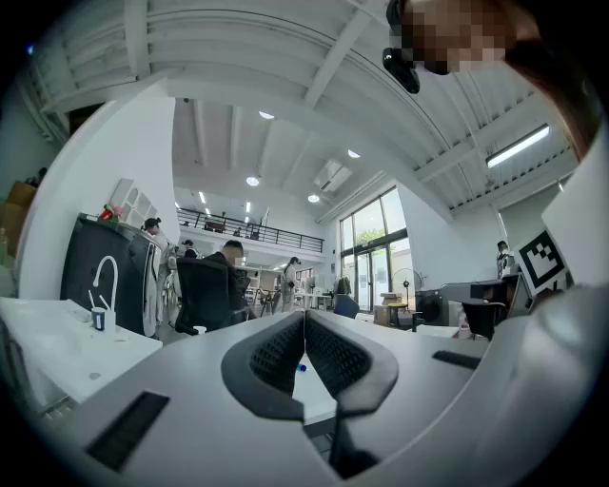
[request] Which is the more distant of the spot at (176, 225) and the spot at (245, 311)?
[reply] spot at (176, 225)
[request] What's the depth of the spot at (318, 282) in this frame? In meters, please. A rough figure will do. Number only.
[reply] 7.5
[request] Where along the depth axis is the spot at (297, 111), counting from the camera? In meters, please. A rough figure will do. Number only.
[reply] 1.2
